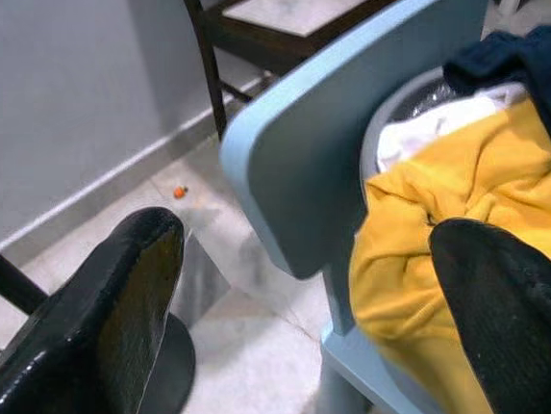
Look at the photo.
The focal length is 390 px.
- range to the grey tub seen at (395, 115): 32.5 cm
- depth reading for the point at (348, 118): 33.7 cm
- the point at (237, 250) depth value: 100.8 cm
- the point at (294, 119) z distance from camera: 29.1 cm
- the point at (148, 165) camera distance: 120.4 cm
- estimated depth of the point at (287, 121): 28.6 cm
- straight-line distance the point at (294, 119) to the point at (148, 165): 100.2 cm
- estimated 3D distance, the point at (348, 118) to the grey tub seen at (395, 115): 4.0 cm
